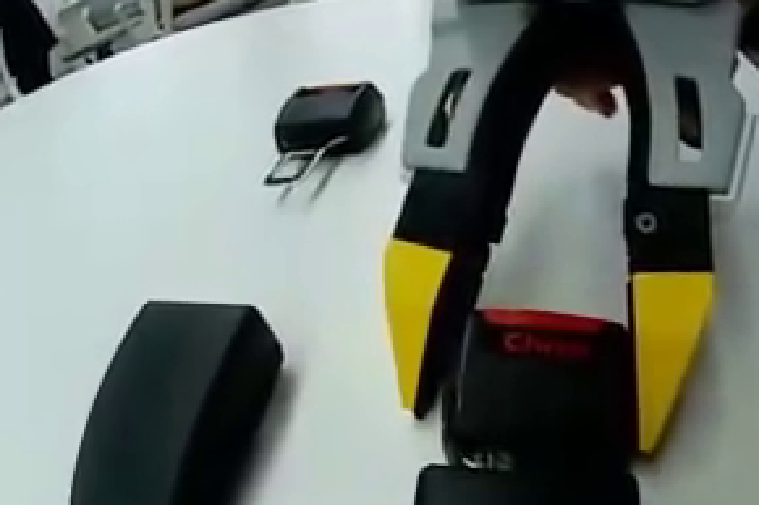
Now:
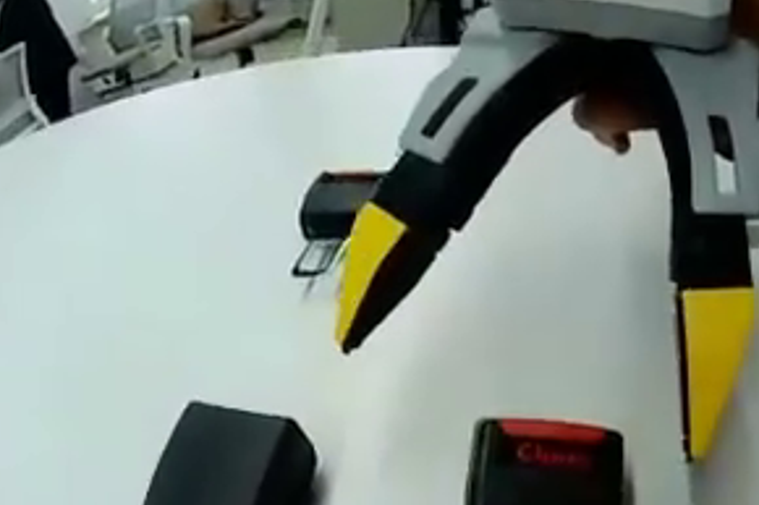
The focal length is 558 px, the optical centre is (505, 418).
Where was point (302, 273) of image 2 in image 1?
[276, 181]
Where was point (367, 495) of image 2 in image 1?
[336, 394]
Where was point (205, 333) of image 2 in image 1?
[172, 251]
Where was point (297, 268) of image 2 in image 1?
[270, 177]
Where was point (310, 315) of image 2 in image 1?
[287, 222]
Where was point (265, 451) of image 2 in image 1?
[221, 342]
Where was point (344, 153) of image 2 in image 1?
[321, 72]
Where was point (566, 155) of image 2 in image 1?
hidden
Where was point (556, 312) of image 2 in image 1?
[544, 208]
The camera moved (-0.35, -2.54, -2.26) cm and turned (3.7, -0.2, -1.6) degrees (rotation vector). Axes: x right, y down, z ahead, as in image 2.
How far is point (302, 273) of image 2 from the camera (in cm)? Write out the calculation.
Match in image 1: (276, 181)
Lens distortion: too large to triangulate
Depth ≈ 26.9 cm
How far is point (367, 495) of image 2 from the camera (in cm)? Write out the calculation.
Match in image 1: (336, 394)
Lens distortion: small
Corrected for the turn = (336, 394) rotated by (-3.7, 0.2, 1.6) degrees = (339, 425)
Shift in y = 425 − 495 = -70 px
Pixels from centre = 425 − 418 = 7 px
Depth = (focal length × move down − pixels from centre × move ahead) / shift = (558 × (-2.54) − 7 × (-2.26)) / (-70) = (-1417.32 − (-15.82)) / (-70) = -1401.5 / (-70) = 20.0 cm
